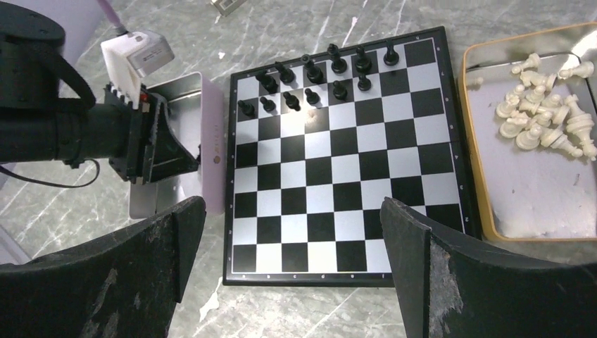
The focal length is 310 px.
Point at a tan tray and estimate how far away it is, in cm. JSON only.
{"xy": [536, 184], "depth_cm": 29.5}
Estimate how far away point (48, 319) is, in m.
0.06
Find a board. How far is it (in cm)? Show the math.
Pixel: (367, 147)
Opposite edges: (227, 190), (462, 148)
Size in pixels = √((462 - 227)² + (190 - 148)²) = 239 px
Actual size ≈ 27.6 cm
Depth = focal length × actual size / size in pixels = 310 × 27.6 / 239 = 35.8 cm
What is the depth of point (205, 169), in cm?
37.7
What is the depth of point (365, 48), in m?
0.38
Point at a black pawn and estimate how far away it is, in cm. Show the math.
Pixel: (391, 58)
Opposite edges: (391, 41), (391, 65)
Size in pixels = 65 - 41 = 24 px
Actual size ≈ 2.8 cm
Depth = focal length × actual size / size in pixels = 310 × 2.8 / 24 = 36.2 cm
